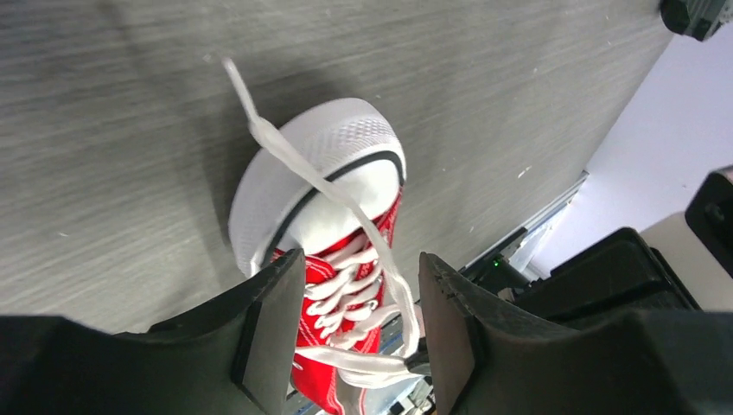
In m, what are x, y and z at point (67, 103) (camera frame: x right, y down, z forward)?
(-0.084, -0.029, 0.104)

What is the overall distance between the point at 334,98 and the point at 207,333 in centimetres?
12.7

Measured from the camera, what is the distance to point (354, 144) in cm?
13.2

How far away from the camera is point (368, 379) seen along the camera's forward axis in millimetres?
208

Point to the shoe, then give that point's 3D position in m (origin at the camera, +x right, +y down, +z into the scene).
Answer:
(346, 172), at (-0.007, -0.013, 0.133)

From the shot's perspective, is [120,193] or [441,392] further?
[120,193]

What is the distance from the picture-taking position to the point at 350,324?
0.215 meters

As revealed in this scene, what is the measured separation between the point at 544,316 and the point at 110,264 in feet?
0.635

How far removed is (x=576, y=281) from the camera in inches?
7.16

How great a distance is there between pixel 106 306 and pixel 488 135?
273 mm

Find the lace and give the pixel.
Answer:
(284,147)

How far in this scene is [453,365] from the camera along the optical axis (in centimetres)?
8.8

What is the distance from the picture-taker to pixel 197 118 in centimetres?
13.2

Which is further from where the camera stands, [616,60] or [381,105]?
[616,60]

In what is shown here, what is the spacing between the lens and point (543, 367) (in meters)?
0.049

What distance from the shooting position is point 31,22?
0.089 meters

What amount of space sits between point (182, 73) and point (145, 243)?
7.2 cm

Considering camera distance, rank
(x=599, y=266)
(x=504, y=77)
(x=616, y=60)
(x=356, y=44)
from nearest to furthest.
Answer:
(x=356, y=44) < (x=599, y=266) < (x=504, y=77) < (x=616, y=60)

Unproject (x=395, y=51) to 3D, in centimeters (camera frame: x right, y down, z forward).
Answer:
(1.4, -7.4, 17.5)
